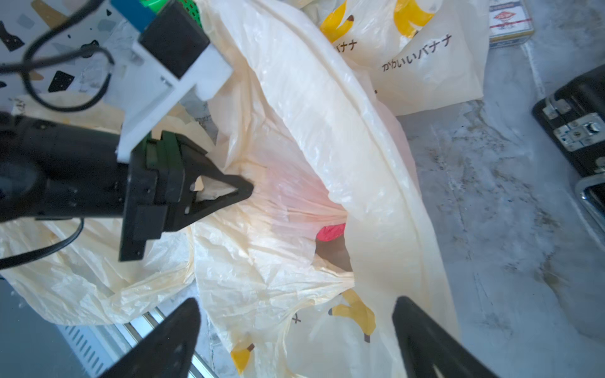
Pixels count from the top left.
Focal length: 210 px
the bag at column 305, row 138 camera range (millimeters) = 134
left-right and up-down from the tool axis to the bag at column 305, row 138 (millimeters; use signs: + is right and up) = 4, 54
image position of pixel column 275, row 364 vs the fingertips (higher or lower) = lower
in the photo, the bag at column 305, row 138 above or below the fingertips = above
